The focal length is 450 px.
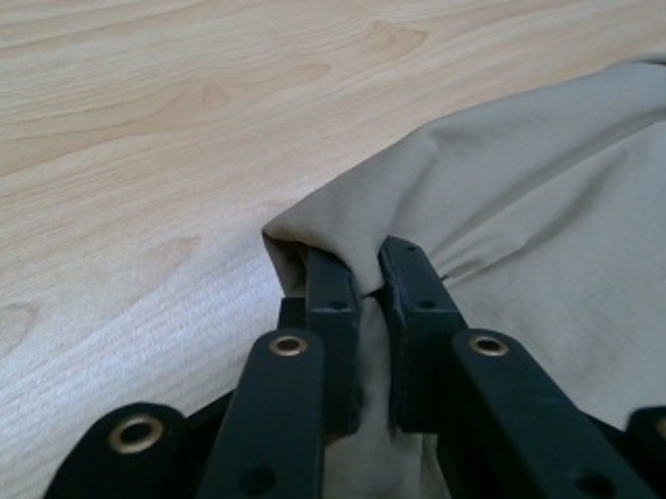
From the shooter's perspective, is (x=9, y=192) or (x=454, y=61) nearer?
(x=9, y=192)

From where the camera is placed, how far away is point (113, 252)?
0.142 metres

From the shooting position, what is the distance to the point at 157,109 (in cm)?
17.5

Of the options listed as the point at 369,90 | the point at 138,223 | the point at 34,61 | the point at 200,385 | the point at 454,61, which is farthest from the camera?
the point at 454,61

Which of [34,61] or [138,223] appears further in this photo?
[34,61]

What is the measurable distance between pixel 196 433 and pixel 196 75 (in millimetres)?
164

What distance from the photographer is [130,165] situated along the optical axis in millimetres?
159

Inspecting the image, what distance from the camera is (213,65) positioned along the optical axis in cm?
19.4

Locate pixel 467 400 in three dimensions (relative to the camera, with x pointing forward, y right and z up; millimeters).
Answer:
(65, 19, -22)

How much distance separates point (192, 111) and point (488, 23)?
0.183 meters

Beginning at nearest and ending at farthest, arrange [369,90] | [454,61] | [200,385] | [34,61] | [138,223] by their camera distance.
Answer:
[200,385] < [138,223] < [34,61] < [369,90] < [454,61]

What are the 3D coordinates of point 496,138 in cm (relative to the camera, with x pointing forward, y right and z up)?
(14.4, 5.1, 3.5)

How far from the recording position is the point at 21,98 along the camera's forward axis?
0.162 m

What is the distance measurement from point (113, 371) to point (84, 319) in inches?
0.73

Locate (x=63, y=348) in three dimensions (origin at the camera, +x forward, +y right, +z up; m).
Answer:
(0.124, -0.076, -0.028)

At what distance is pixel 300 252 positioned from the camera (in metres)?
0.111

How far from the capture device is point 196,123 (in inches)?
6.93

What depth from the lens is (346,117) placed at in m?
0.197

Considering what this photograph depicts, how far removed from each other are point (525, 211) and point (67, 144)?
0.533 ft

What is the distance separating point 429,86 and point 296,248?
14.6 centimetres

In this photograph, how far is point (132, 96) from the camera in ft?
0.574

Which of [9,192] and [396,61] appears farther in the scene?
[396,61]

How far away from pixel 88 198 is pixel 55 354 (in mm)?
54
